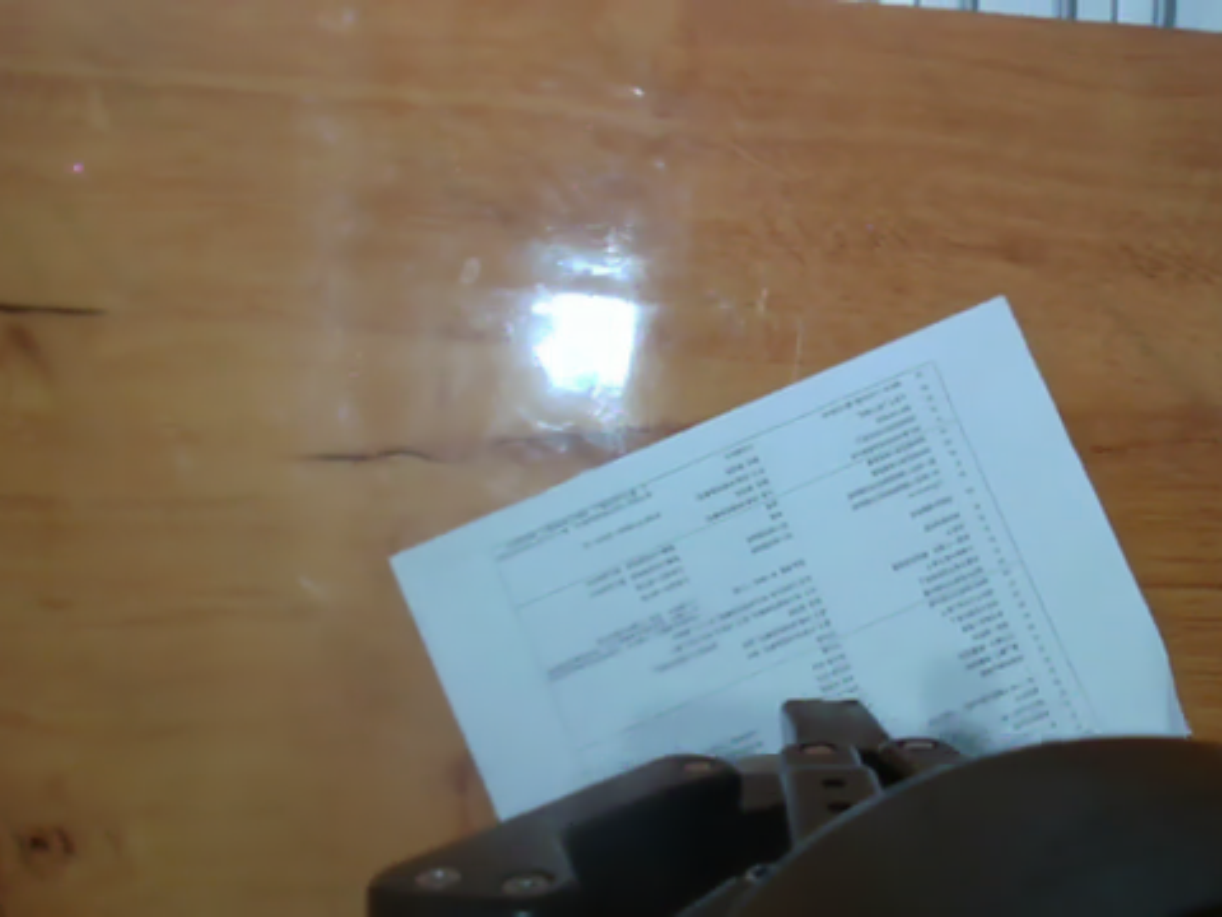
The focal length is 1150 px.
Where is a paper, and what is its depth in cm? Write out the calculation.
Pixel: (849, 546)
Endpoints: (483, 773), (1102, 510)
Apparent size = √((1102 - 483)² + (773 - 510)²) = 673 px
Physical size ≈ 29.6 cm
Distance from the camera = focal length · physical size / apparent size = 1150 · 29.6 / 673 = 50.6 cm
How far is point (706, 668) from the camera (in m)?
0.51
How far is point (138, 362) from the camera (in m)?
0.51
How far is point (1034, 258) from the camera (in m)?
0.52
